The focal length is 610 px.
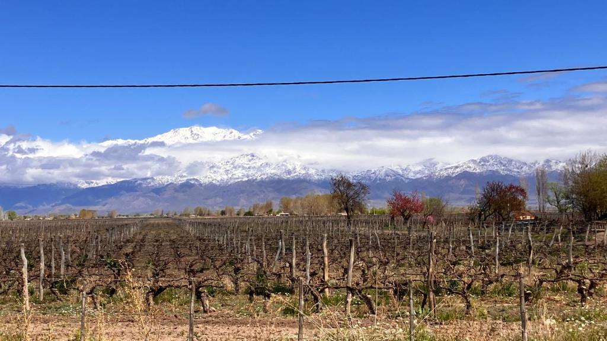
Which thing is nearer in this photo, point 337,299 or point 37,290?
point 337,299

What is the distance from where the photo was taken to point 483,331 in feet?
36.9

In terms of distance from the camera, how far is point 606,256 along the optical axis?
25.1 meters

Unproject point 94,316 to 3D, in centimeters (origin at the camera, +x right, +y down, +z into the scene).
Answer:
(-521, 364, 1513)

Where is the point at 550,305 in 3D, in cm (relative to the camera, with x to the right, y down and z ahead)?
(658, 360, 1619)

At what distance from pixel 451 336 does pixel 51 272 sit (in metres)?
17.6

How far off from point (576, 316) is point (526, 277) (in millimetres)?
6848

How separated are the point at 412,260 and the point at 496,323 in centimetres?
1681

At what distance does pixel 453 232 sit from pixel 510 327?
111 feet

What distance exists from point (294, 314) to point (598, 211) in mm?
55494

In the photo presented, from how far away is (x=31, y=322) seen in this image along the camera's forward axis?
1440cm

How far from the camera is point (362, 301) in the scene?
54.3ft

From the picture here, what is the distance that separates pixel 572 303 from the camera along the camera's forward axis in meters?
16.4

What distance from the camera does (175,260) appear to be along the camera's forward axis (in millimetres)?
25656

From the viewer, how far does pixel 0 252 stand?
1318 inches

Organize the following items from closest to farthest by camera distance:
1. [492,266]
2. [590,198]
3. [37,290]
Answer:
[37,290]
[492,266]
[590,198]

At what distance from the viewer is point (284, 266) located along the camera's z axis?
906 inches

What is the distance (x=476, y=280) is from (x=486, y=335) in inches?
379

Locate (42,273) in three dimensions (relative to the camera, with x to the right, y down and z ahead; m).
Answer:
(-8.29, 3.29, 19.28)

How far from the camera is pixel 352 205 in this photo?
253 ft

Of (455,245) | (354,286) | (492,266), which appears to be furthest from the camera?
(455,245)

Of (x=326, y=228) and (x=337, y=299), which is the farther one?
(x=326, y=228)

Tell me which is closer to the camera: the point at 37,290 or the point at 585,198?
the point at 37,290
